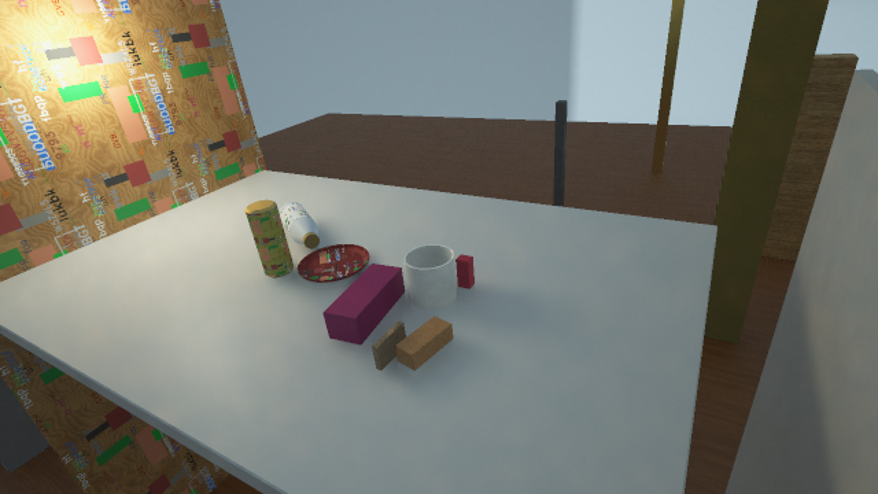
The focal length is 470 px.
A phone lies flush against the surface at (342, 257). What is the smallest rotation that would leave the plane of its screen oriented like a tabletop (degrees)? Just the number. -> 1
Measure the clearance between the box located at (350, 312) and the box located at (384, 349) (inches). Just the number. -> 2.0
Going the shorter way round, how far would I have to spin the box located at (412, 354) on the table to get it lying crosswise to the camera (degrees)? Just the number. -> 48
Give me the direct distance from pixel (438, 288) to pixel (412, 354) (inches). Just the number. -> 5.4
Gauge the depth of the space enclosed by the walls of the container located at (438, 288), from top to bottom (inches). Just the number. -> 2.7
